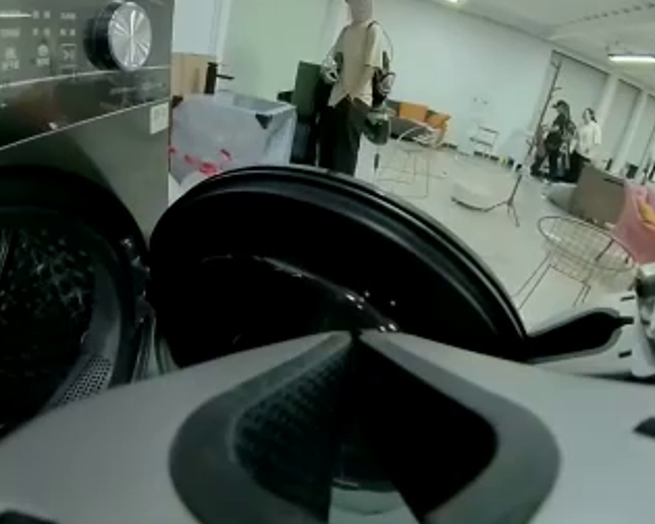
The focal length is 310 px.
Query: Figure out whether the spot at (x=148, y=364) or the spot at (x=371, y=344) is nearer the camera.
Result: spot at (x=371, y=344)
Query: The spot at (x=75, y=25) is how far from the camera in centimeters? Round it.
Result: 16
Query: Which one is deeper in the image, the spot at (x=148, y=55) or the spot at (x=618, y=271)?
Result: spot at (x=618, y=271)
Query: How far away from the viewer does the spot at (x=641, y=204) sit in centimeters? Round it.
Result: 201
Query: How far off is the spot at (x=319, y=154) from whoever took this picture in centimeters? Round it.
Result: 255
Query: I'd like to know the distance between the spot at (x=319, y=154) and the spot at (x=618, y=271). Report lengths in centimeters. Round it.
Result: 286
